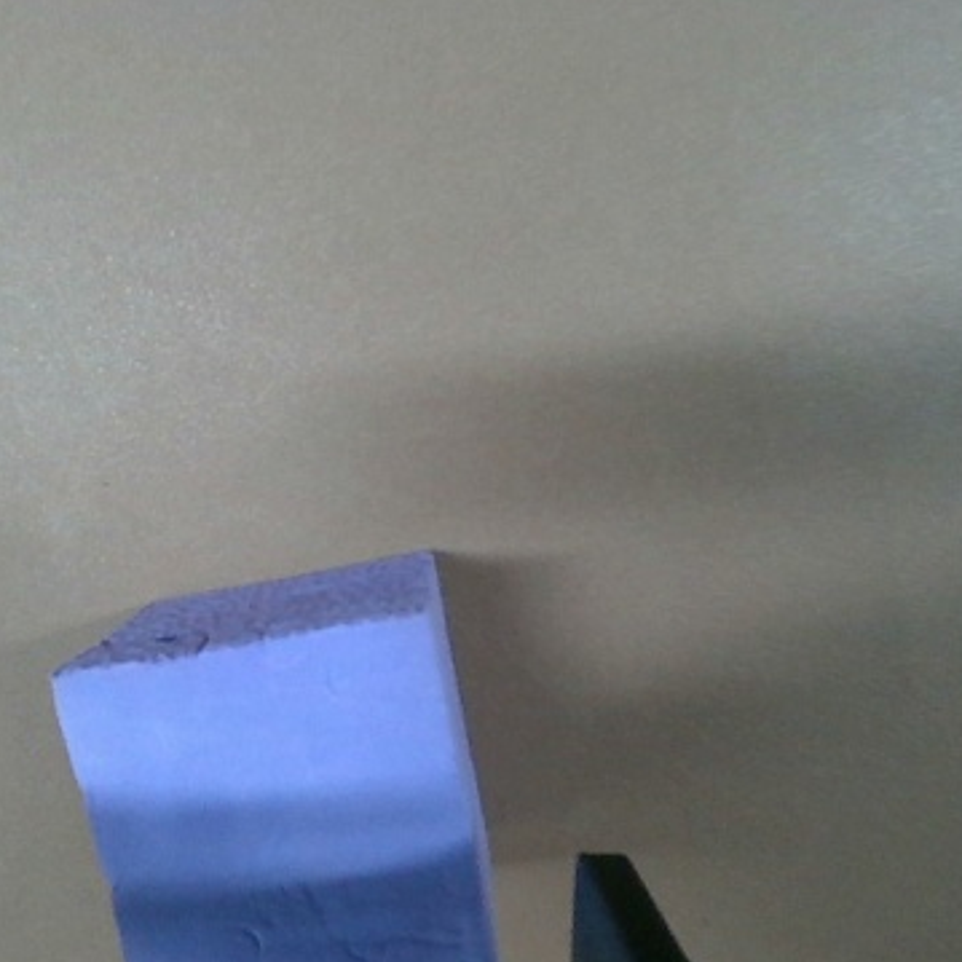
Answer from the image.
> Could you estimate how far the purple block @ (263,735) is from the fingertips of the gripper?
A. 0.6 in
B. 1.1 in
B. 1.1 in
